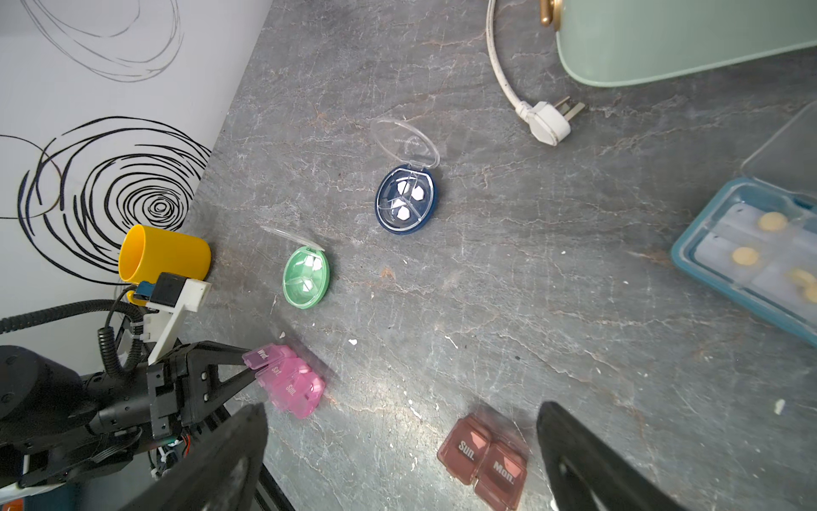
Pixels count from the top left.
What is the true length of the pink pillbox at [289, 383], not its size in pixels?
around 9.5 centimetres
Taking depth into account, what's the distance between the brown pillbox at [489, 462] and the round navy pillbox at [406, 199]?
Best guess: 23.0 centimetres.
